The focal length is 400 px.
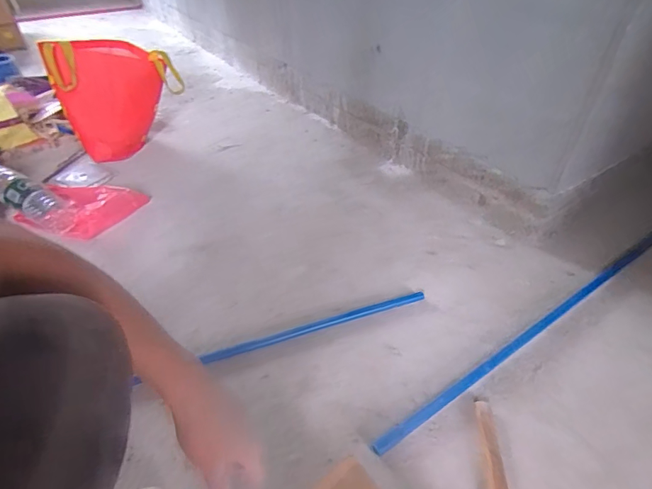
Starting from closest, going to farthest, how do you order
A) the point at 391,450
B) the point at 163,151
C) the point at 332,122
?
the point at 391,450 < the point at 163,151 < the point at 332,122

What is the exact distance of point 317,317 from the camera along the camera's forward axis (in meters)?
0.875

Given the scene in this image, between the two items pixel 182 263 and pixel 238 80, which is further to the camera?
pixel 238 80

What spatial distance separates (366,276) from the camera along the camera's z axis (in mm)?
970

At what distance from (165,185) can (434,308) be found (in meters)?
0.911

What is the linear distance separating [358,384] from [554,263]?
1.986 feet

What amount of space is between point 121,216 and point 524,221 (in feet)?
3.606

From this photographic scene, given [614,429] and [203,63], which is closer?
[614,429]

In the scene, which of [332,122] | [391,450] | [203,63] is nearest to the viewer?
[391,450]

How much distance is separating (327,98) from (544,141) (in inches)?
36.64

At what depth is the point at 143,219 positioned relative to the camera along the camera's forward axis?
115.0 centimetres

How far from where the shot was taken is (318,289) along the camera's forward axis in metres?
0.936

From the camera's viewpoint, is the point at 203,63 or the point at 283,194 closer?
the point at 283,194

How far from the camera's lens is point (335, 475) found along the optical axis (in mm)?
560

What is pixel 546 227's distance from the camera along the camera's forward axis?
1.053 meters

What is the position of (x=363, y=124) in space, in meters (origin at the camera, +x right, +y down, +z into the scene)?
(0.140, -0.444, 1.472)

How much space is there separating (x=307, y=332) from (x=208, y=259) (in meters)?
0.356

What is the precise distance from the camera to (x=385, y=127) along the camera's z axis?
4.489 feet

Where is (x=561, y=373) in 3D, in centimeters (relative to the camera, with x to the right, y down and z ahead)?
(46.4, 25.3, 78.1)

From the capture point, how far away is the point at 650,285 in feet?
3.023

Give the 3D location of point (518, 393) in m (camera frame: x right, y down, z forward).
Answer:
(0.363, 0.281, 0.748)

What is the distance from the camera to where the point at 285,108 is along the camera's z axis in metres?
1.766

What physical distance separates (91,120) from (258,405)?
3.845ft
